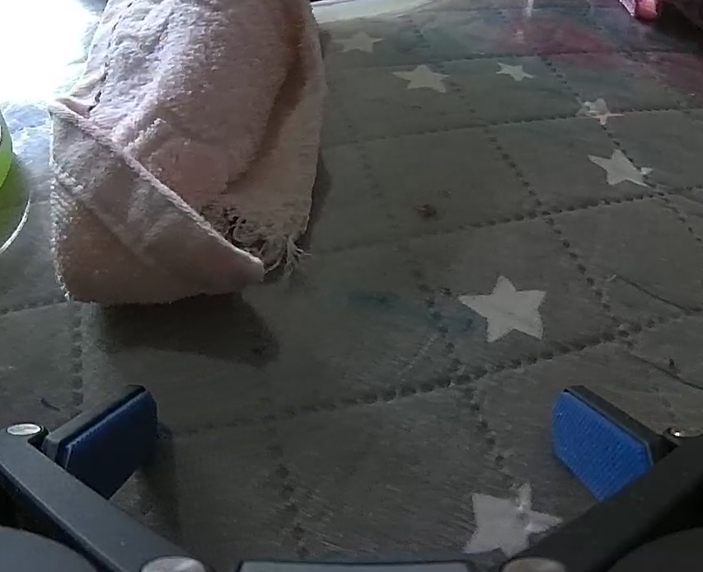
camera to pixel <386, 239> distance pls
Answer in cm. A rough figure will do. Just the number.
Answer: 20
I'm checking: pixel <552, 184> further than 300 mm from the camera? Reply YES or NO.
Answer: NO
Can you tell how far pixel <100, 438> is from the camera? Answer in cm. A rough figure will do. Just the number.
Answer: 11
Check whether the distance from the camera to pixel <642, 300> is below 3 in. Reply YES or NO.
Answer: NO
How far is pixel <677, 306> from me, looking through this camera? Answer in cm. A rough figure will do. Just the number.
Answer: 18
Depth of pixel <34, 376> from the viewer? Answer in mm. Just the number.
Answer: 165
